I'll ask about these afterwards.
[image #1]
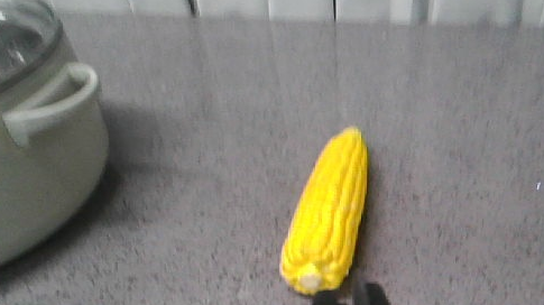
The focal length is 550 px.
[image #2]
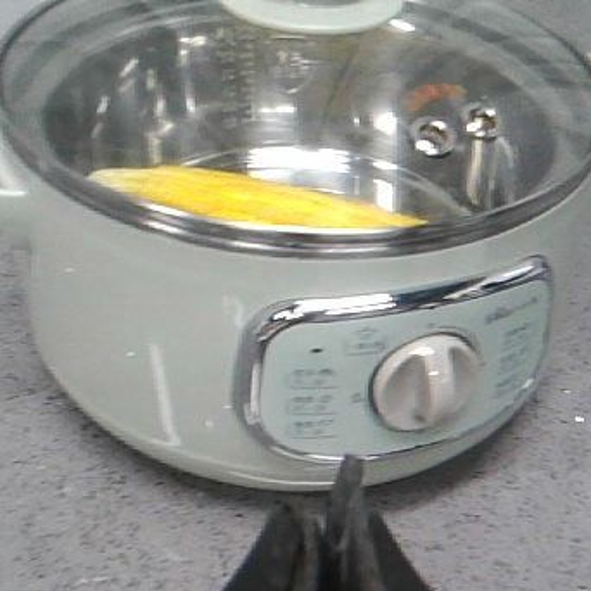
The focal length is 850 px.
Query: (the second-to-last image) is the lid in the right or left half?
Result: Left
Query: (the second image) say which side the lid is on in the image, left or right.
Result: Right
